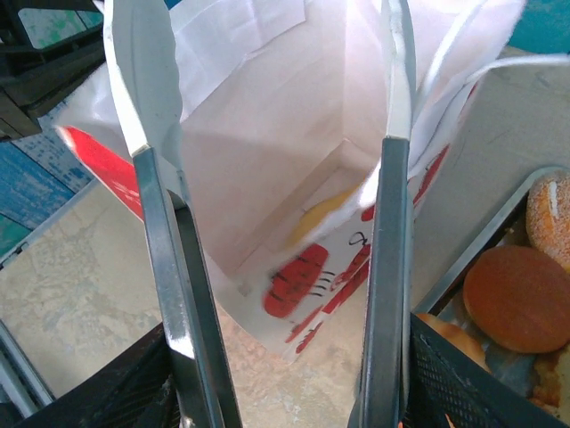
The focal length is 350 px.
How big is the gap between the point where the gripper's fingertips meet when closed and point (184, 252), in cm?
3.6

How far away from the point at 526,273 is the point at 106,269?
17.44 inches

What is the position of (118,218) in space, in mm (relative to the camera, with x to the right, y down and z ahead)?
(-217, 9, 453)

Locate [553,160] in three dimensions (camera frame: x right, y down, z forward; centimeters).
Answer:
(31.2, -6.0, 40.1)

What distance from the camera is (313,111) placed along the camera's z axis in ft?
1.033

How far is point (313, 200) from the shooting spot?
400 mm

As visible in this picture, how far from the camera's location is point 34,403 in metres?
0.362

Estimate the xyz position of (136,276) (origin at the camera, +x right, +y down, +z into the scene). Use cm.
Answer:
(-17.5, 7.6, 40.9)

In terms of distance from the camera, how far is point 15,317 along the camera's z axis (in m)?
0.408

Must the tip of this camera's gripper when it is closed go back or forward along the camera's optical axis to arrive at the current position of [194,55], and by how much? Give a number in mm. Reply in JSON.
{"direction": "forward", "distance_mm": 108}

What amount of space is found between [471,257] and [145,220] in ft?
1.162

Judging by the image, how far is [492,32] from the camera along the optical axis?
6.52 inches

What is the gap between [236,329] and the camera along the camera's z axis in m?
0.364

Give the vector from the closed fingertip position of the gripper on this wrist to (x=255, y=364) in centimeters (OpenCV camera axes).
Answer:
(-3.1, 11.8, 24.8)

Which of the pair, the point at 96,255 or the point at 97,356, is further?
the point at 96,255

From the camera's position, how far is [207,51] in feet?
0.689

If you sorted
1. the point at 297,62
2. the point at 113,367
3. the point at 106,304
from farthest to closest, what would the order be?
the point at 106,304 → the point at 297,62 → the point at 113,367

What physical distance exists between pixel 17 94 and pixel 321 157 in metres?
0.275

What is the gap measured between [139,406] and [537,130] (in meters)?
0.510

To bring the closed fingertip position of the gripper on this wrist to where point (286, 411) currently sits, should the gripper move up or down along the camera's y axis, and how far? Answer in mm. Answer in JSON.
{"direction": "down", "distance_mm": 152}

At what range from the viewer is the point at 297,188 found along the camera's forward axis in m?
0.378

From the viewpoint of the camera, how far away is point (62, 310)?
40.3 cm

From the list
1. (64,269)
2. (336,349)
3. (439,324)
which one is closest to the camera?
(439,324)

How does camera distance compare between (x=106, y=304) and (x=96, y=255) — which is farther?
(x=96, y=255)

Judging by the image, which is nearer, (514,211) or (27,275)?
(514,211)

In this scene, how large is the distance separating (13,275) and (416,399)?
0.518 metres

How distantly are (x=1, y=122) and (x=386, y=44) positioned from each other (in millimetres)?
170
